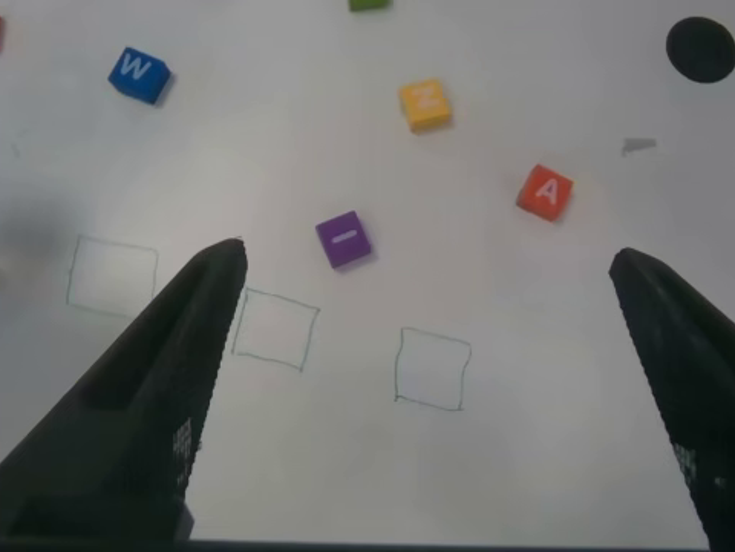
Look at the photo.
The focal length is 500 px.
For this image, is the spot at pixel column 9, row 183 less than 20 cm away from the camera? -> no
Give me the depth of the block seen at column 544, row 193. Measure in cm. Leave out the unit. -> 35.0
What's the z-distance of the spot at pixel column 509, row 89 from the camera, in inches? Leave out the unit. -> 15.0
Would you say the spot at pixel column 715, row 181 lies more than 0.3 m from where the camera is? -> yes
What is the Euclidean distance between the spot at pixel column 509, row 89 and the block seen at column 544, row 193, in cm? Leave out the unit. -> 9.2
